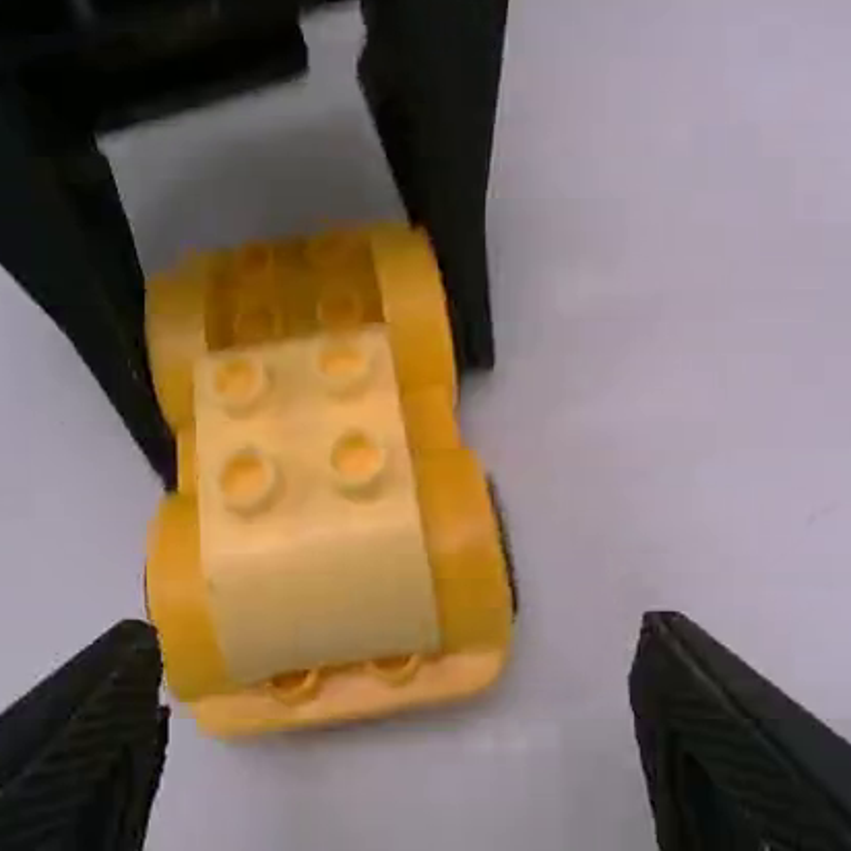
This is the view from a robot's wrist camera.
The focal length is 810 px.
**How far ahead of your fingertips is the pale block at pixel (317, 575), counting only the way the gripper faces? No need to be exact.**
2 centimeters from the fingertips.

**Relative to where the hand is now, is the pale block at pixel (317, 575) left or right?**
Should be left.

